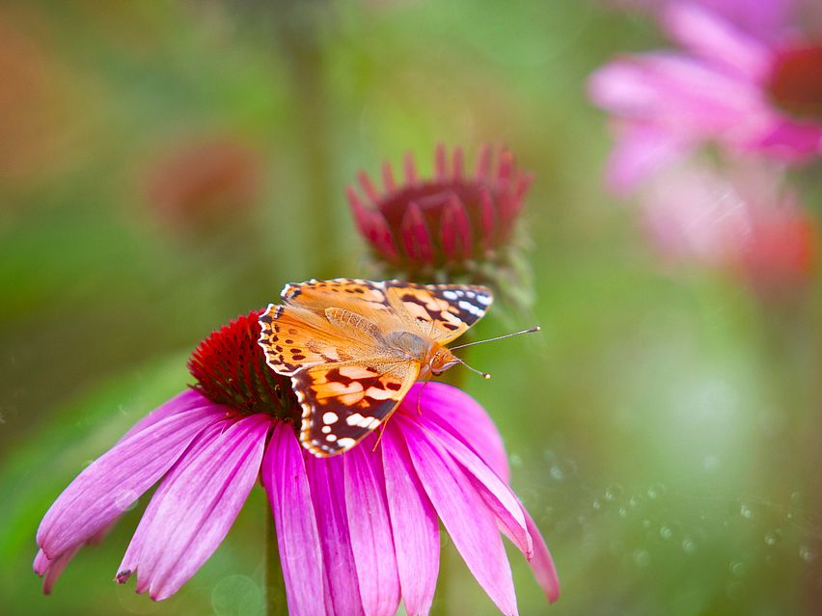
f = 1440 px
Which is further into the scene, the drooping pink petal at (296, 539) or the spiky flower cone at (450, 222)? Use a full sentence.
Of the two, the drooping pink petal at (296, 539) and the spiky flower cone at (450, 222), the farther is the spiky flower cone.
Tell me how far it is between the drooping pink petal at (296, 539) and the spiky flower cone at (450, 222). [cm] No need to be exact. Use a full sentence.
As the crow flies, the drooping pink petal at (296, 539) to the spiky flower cone at (450, 222) is 8 centimetres.
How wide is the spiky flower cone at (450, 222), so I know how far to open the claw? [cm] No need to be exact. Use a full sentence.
The real-world width of the spiky flower cone at (450, 222) is close to 4 centimetres.
